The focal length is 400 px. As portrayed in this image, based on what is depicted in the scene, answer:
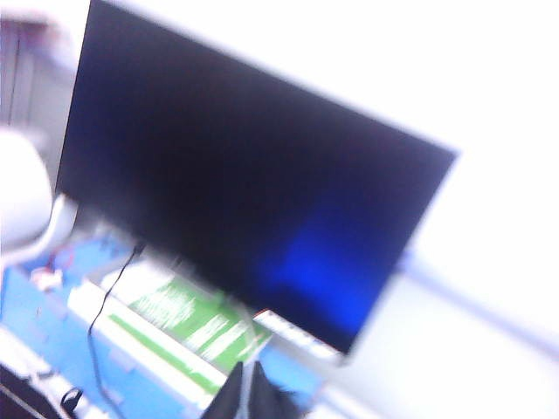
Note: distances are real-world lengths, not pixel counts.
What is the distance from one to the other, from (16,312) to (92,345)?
15.3 cm

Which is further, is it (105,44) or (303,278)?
(105,44)

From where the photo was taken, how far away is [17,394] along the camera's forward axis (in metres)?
0.527

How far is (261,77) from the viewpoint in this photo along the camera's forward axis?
0.484 metres

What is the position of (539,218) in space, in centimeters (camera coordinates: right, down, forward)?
(31.7, 1.3, 49.7)

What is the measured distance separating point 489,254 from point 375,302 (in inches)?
6.84

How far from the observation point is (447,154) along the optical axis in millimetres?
426

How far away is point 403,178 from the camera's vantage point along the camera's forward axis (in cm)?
44.5

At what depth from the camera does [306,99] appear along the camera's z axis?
1.535 feet

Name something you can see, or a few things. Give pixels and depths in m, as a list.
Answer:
- black monitor (254, 202): 0.522 m

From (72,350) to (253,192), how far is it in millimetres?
346

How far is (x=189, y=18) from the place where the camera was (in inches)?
24.25

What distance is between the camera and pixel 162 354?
0.543 metres

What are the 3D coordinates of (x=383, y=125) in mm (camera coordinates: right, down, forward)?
(110, -92, 443)

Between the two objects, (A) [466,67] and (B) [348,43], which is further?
(B) [348,43]

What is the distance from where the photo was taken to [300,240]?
1.664 feet

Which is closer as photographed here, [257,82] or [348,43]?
[257,82]

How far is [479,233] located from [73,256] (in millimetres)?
620
